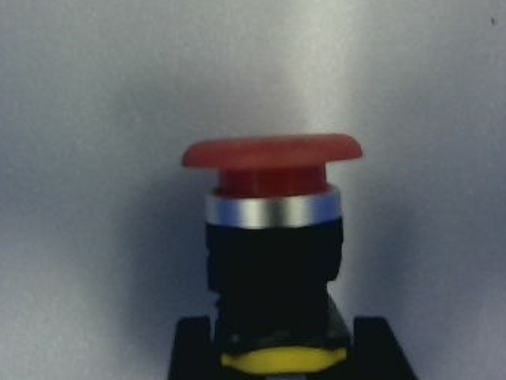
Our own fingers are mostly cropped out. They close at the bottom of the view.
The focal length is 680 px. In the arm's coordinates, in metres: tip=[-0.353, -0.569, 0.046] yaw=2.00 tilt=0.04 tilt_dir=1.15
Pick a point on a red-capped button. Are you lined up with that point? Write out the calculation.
Red-capped button: at (272, 166)
Spot straight below the gripper: (282, 363)
Error right in the picture: about -0.004 m
Error up in the picture: about 0.050 m
Picture right, in the arm's axes = (cos(yaw), sin(yaw)) = (cos(2.00), sin(2.00)) = (-0.416, 0.909)
Picture up, in the arm's axes = (-sin(yaw), cos(yaw)) = (-0.909, -0.416)
Move = error right * picture right + error up * picture up = -0.004 * (-0.416, 0.909) + 0.050 * (-0.909, -0.416) = (-0.044, -0.024) m
New position = tip + move = (-0.353, -0.569) + (-0.044, -0.024) = (-0.397, -0.593) m
Length of the move = sqrt((-0.044)^2 + (-0.024)^2) = 0.050 m
Lined up (within 0.02 m)? 0.050 >= 0.02, so no
